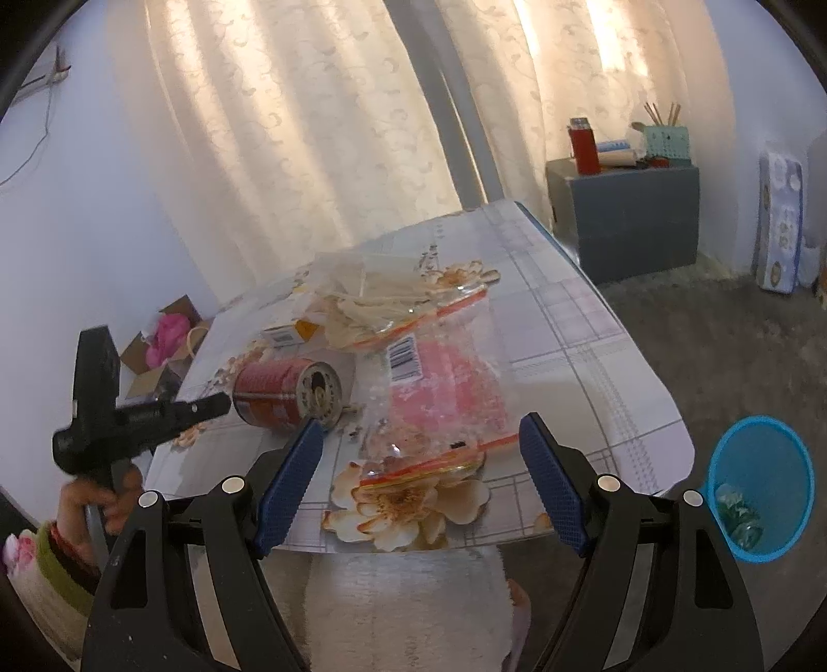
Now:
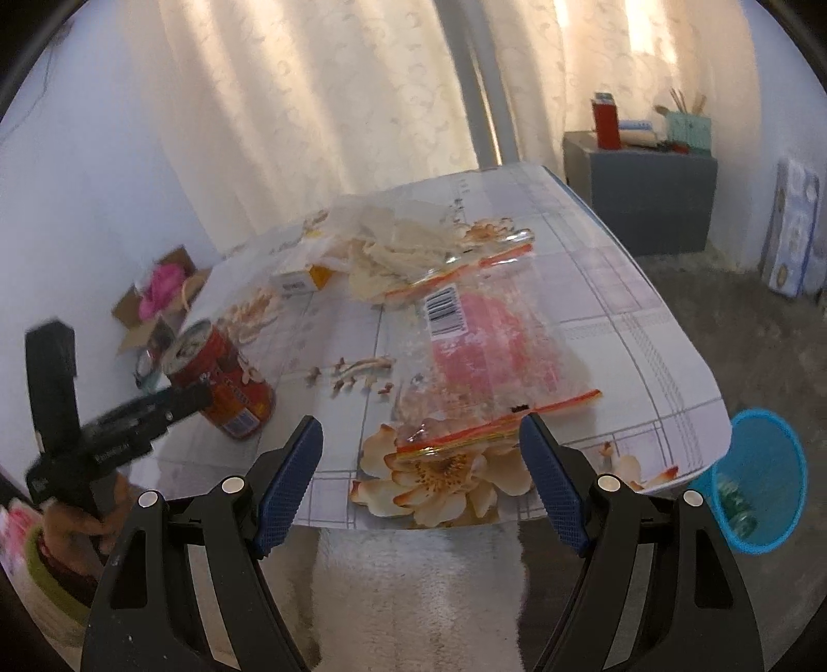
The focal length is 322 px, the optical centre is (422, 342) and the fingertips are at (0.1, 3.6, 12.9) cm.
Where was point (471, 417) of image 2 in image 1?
[424, 454]
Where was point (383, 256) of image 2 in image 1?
[352, 310]
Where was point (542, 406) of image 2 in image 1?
[487, 442]
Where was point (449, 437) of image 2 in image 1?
[406, 471]
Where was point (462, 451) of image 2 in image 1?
[415, 484]
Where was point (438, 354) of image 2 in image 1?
[396, 398]
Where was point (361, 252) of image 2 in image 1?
[335, 307]
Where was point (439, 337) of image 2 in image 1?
[397, 383]
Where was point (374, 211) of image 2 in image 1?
[347, 268]
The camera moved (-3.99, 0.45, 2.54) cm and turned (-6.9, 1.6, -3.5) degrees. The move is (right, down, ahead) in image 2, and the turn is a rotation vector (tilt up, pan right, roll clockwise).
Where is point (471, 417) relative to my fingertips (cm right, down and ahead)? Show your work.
Same point in image 1: (424, 454)
Lens distortion: small
Corrected for the turn = (424, 454) rotated by (6.9, -1.6, 3.5) degrees = (410, 412)
Parallax in x = 410 - 471 = -61 px
Pixels from centre = 410 - 422 = -12 px
Depth = (focal length * move right - pixels from centre * move ahead) / parallax = (322 * (-3.99) - (-12) * 2.54) / (-61) = (-1284.78 - (-30.48)) / (-61) = -1254.3 / (-61) = 20.6 cm
Right of the camera = (x - centre x) * depth / focal length = (471 - 422) * 20.6 / 322 = 3.1 cm
Down from the camera = (y - centre y) * depth / focal length = (417 - 342) * 20.6 / 322 = 4.8 cm
Offset = (right, down, depth) - fingertips = (3.1, 4.8, 20.6) - (0.1, 3.6, 12.9) = (3.0, 1.2, 7.7) cm
Between the fingers? no
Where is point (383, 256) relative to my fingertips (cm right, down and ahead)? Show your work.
Same point in image 1: (352, 310)
Lens distortion: small
Corrected for the turn = (352, 310) rotated by (6.9, -1.6, 3.5) degrees = (344, 265)
Parallax in x = 344 - 383 = -39 px
Pixels from centre = 344 - 422 = -78 px
Depth = (focal length * move right - pixels from centre * move ahead) / parallax = (322 * (-3.99) - (-78) * 2.54) / (-39) = (-1284.78 - (-198.12)) / (-39) = -1086.66 / (-39) = 27.9 cm
Right of the camera ~ -3.4 cm
Down from the camera ~ -7.8 cm
Offset = (right, down, depth) - fingertips = (-3.4, -7.8, 27.9) - (0.1, 3.6, 12.9) = (-3.5, -11.4, 15.0) cm
Between the fingers? no
